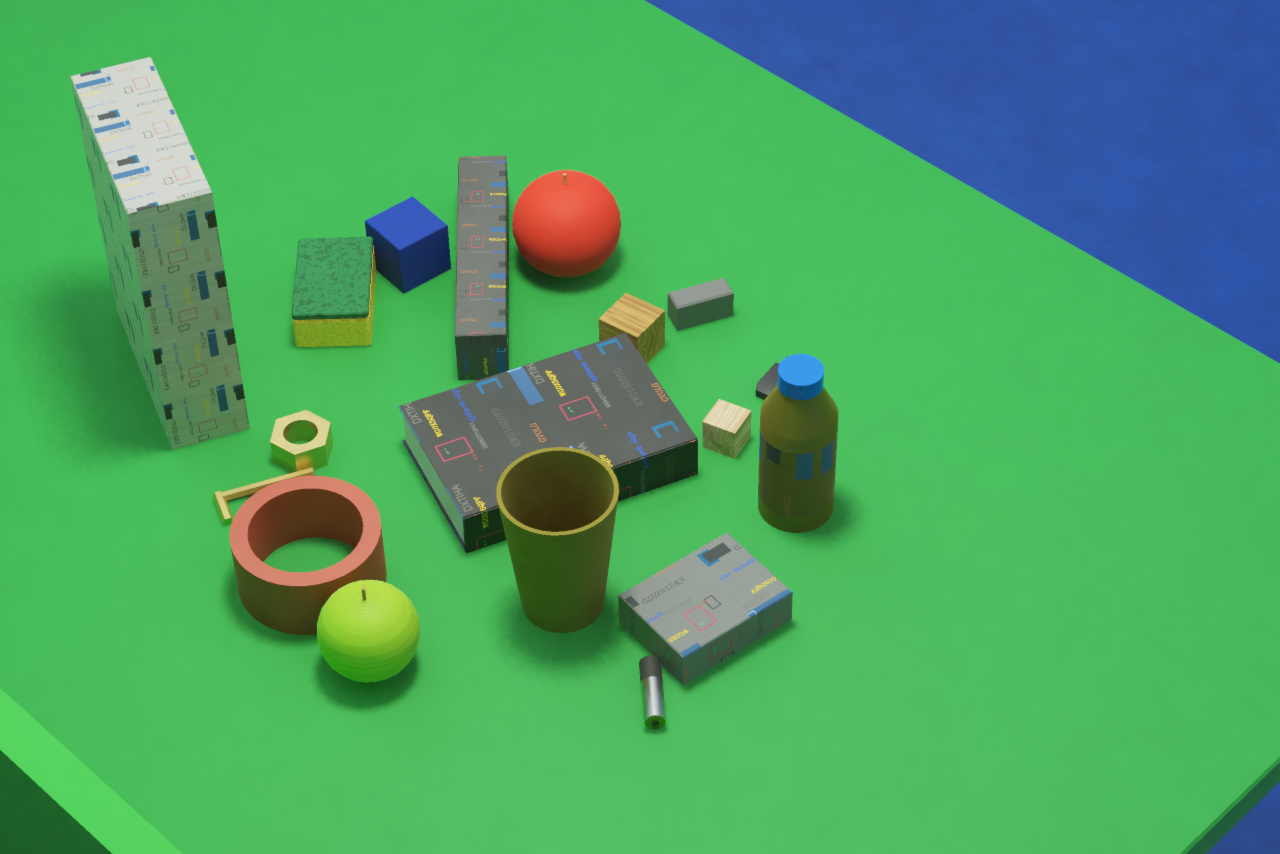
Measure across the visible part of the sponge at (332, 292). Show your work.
True size ≈ 5.9 cm
Edges: (293, 292), (374, 292)
Apparent size = 374 − 293 = 81 px
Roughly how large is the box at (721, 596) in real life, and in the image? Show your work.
True size ≈ 9.7 cm
Edges: (642, 645), (767, 569)
Apparent size = √((767 − 642)² + (645 − 569)²) = 146 px
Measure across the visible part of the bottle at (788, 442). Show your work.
True size ≈ 5.1 cm
Edges: (759, 442), (836, 444)
Apparent size = √((836 − 759)² + (444 − 442)²) = 77 px
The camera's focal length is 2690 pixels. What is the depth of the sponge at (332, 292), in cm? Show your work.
Depth = focal length × true size ÷ apparent size = 2690 × 5.9 ÷ 81 = 195.9 cm
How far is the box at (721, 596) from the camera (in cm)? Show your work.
Depth = focal length × true size ÷ apparent size = 2690 × 9.7 ÷ 146 = 178.7 cm
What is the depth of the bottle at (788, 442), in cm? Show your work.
Depth = focal length × true size ÷ apparent size = 2690 × 5.1 ÷ 77 = 178.2 cm
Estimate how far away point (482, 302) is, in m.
1.926
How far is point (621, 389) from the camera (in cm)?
187.5
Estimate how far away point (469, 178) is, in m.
2.026
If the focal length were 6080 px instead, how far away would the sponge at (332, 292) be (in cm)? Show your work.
Depth = focal length × true size ÷ apparent size = 6080 × 5.9 ÷ 81 = 442.9 cm
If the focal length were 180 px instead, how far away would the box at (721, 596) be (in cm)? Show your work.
Depth = focal length × true size ÷ apparent size = 180 × 9.7 ÷ 146 = 12.0 cm
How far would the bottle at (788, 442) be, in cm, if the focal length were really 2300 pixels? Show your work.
Depth = focal length × true size ÷ apparent size = 2300 × 5.1 ÷ 77 = 152.3 cm
